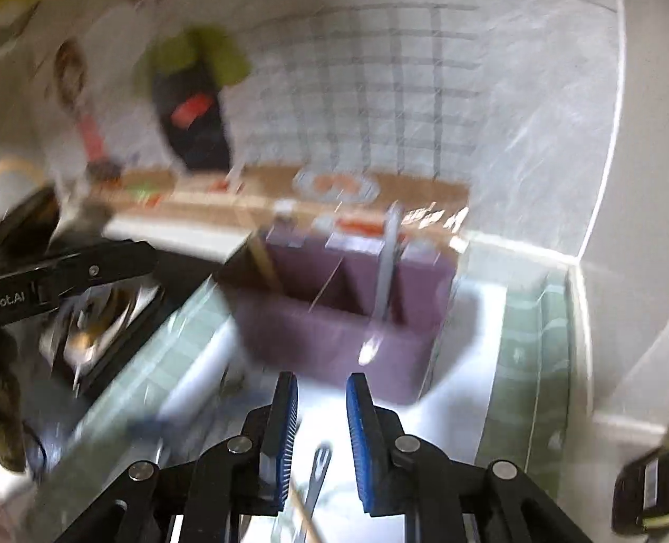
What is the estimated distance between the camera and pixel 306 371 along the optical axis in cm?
27.9

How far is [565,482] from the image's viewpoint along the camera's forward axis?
16.6 centimetres

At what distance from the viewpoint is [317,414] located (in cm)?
27.2

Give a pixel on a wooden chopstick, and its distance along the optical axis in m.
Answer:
(263,258), 0.306 m

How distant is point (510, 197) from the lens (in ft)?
1.012

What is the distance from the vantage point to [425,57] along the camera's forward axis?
0.256 metres

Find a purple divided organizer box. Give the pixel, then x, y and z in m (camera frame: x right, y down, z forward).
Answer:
[337,332], at (0.002, 0.042, 0.221)

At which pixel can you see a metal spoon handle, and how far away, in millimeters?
(387,269), 262 millimeters

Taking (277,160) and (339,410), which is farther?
(277,160)

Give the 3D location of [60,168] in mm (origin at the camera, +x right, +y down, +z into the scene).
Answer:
(-869, -361, 728)

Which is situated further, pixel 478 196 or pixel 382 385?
pixel 478 196

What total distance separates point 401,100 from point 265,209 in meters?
0.257

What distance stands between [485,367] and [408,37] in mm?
331

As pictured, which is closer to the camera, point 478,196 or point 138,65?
point 478,196

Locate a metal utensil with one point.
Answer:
[313,485]

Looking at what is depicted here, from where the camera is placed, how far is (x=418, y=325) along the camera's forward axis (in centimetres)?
27.6

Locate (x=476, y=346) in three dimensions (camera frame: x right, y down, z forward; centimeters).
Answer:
(14.8, 7.5, 30.6)

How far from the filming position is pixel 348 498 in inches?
8.28

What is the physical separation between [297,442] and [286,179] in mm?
329

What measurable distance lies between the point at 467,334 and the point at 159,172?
22.82 inches

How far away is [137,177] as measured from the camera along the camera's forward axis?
0.576m
